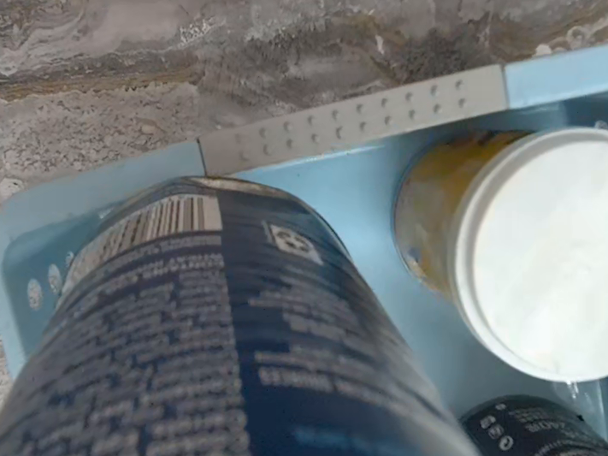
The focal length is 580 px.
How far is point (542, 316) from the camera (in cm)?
15.4
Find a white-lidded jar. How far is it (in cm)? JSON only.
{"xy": [575, 251], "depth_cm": 15.1}
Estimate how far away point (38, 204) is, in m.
0.153
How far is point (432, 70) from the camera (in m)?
0.222
